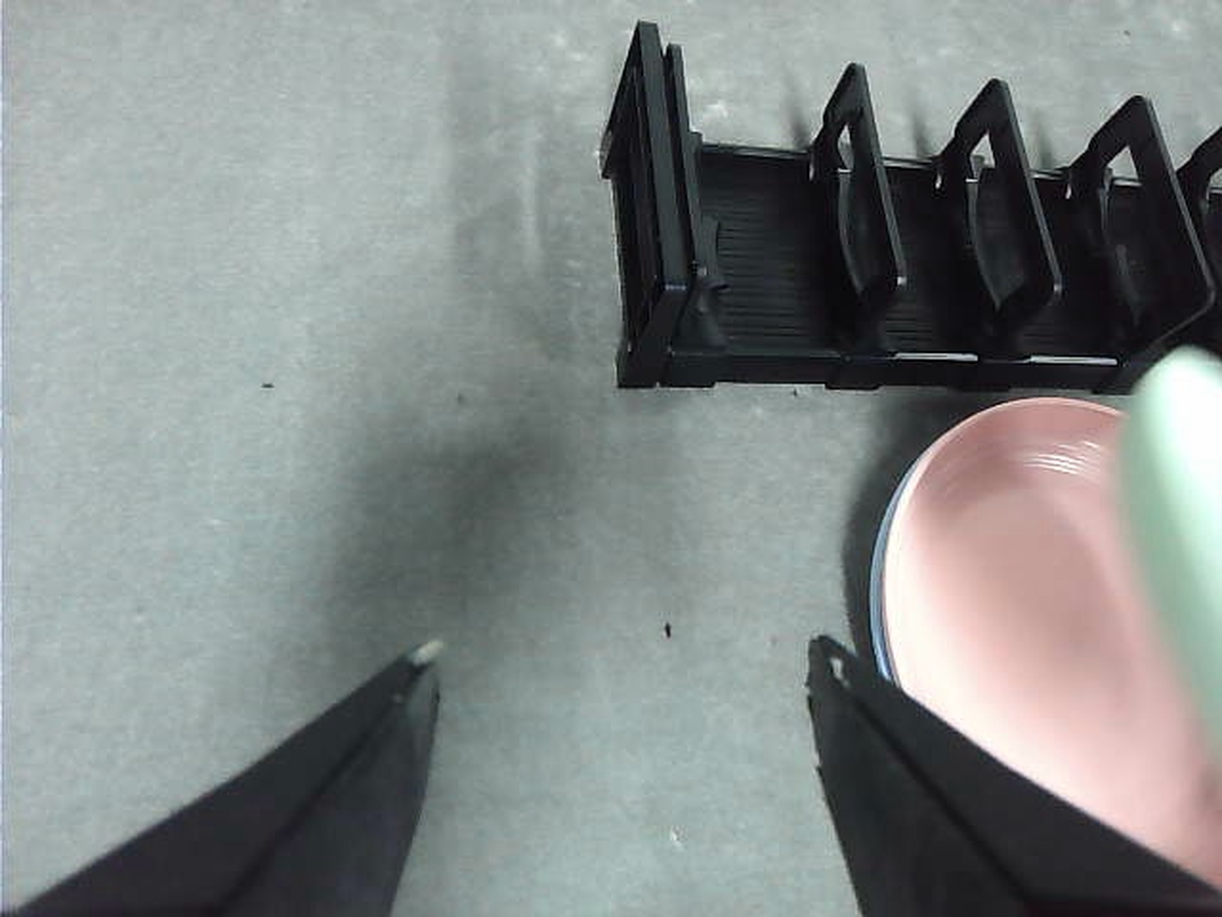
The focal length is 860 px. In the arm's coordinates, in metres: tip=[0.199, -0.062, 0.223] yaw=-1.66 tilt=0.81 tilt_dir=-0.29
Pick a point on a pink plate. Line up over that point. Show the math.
Pink plate: pixel (1012, 574)
Where the gripper would land: (515, 784)
Error right in the picture ≈ 0.205 m
Error up in the picture ≈ 0.084 m
Picture right, in the arm's axes = (cos(yaw), sin(yaw)) = (cos(-1.66), sin(-1.66)) = (-0.089, -0.996)
Picture up, in the arm's axes = (-sin(yaw), cos(yaw)) = (0.996, -0.089)
Move = error right × picture right + error up × picture up = 0.205 × (-0.089, -0.996) + 0.084 × (0.996, -0.089) = (0.065, -0.212) m
Target = tip + move = (0.199, -0.062) + (0.065, -0.212) = (0.264, -0.274) m
Length of the move = √(0.065² + (-0.212)²) = 0.222 m
Lined up already (within 0.02 m)? 0.222 ≥ 0.02, so no
